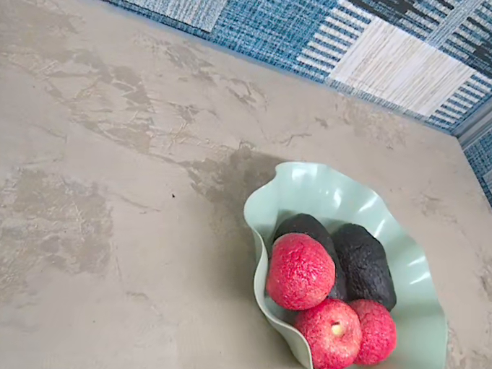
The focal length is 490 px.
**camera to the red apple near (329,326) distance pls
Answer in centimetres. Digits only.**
39

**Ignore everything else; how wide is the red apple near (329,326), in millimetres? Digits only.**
46

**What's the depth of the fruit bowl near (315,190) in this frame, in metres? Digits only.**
0.50

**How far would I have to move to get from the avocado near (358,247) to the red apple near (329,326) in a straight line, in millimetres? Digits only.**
108

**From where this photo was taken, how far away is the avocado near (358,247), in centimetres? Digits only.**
48

